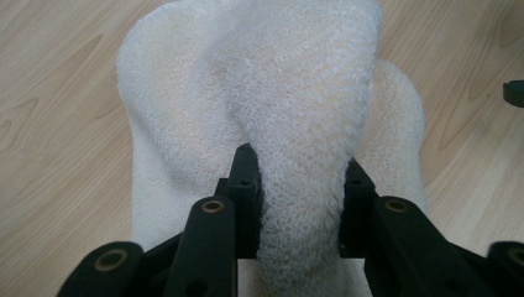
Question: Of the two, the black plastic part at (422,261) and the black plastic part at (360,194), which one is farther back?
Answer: Of the two, the black plastic part at (422,261) and the black plastic part at (360,194), the farther is the black plastic part at (360,194).

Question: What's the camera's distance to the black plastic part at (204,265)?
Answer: The photo places the black plastic part at (204,265) at a depth of 0.06 m.

